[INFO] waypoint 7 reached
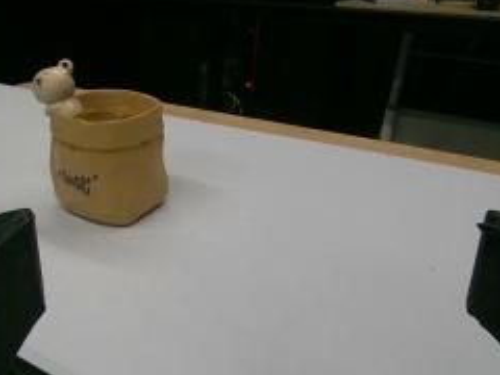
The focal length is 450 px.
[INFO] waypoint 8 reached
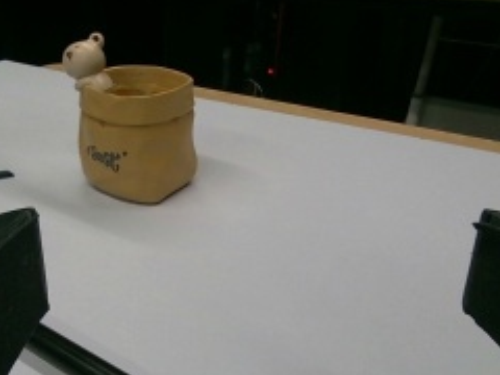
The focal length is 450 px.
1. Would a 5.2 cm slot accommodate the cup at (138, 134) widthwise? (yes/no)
No
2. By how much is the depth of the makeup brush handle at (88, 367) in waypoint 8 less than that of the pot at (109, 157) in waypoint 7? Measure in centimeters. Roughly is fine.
11
